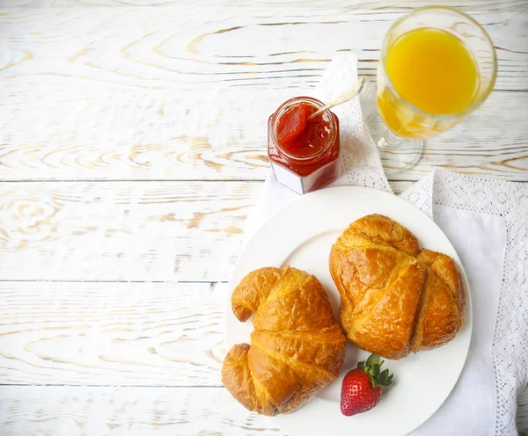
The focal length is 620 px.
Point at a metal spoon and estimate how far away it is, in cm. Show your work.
Location: (341, 98)
Endpoints: (306, 120), (364, 82)
Apparent size = √((364 − 306)² + (120 − 82)²) = 69 px
Real size ≈ 5.3 cm
Depth = focal length × real size / apparent size = 620 × 5.3 / 69 = 47.6 cm
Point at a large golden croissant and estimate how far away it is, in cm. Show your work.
Location: (283, 342)
Endpoints: (273, 414), (292, 268)
Apparent size = √((292 − 273)² + (414 − 268)²) = 147 px
Real size ≈ 11.6 cm
Depth = focal length × real size / apparent size = 620 × 11.6 / 147 = 48.9 cm
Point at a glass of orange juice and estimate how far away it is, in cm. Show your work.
Location: (430, 78)
Endpoints: (388, 170), (462, 13)
Apparent size = √((462 − 388)² + (170 − 13)²) = 174 px
Real size ≈ 13.4 cm
Depth = focal length × real size / apparent size = 620 × 13.4 / 174 = 47.7 cm
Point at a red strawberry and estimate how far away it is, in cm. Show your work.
Location: (363, 386)
Endpoints: (344, 414), (382, 360)
Apparent size = √((382 − 344)² + (414 − 360)²) = 66 px
Real size ≈ 5.2 cm
Depth = focal length × real size / apparent size = 620 × 5.2 / 66 = 48.8 cm
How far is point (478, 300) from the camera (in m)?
0.534
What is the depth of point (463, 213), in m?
0.544
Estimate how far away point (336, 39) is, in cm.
59.2
